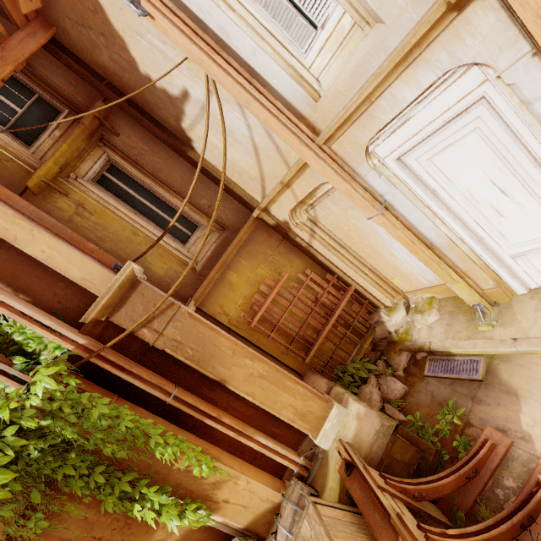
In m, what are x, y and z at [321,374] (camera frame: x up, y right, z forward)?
(-2.60, 1.28, 6.79)

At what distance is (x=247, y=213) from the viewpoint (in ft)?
21.1

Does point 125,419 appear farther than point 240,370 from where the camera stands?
No

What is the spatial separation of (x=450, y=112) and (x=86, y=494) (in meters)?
7.06

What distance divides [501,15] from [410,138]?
1.33 metres

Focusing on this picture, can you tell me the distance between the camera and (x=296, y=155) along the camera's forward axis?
15.8 feet

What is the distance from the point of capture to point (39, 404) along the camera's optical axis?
321 centimetres

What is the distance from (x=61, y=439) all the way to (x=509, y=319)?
715 centimetres

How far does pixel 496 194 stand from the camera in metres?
3.88

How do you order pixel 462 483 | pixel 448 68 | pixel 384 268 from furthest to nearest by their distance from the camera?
pixel 384 268 → pixel 462 483 → pixel 448 68

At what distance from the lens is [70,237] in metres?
4.02

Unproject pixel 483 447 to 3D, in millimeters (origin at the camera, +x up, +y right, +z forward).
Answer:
(-2642, 3171, 4035)

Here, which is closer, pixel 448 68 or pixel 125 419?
pixel 448 68

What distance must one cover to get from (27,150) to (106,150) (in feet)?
4.76

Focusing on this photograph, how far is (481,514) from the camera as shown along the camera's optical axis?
3.71 m

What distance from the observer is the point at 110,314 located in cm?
381

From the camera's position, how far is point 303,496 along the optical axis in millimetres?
4109

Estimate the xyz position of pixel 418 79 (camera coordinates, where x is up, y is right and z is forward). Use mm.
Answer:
(2164, 1676, 3057)

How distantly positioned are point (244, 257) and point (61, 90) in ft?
16.2

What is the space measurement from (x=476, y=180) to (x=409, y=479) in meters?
4.37

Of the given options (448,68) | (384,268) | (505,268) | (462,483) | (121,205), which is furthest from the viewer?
(384,268)

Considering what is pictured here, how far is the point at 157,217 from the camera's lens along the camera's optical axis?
634 centimetres

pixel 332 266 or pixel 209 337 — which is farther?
pixel 332 266
